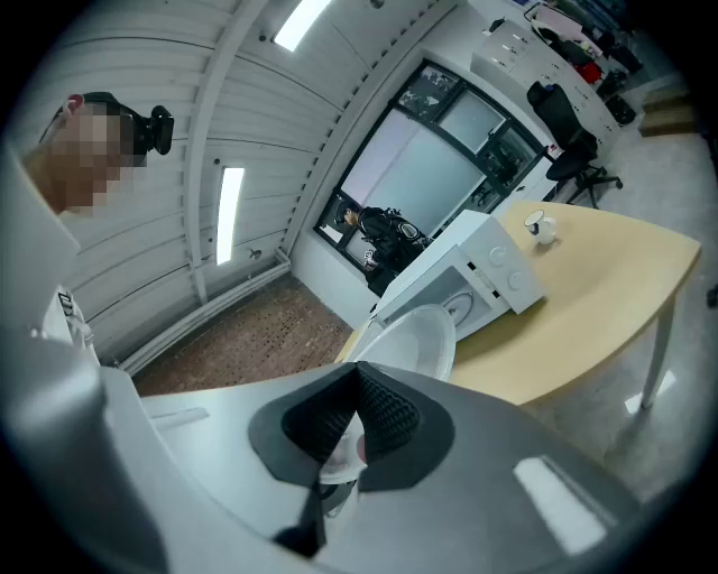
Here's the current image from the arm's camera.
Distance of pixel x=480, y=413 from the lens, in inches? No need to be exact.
Close to 2 in.

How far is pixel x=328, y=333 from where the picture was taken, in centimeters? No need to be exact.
It's 300 cm away.

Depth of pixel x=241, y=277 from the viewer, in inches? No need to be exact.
104 in from the camera.

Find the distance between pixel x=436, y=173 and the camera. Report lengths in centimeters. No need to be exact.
Approximately 204 cm.

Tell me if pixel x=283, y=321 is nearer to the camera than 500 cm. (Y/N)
Y

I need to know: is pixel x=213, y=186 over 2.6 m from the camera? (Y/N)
N

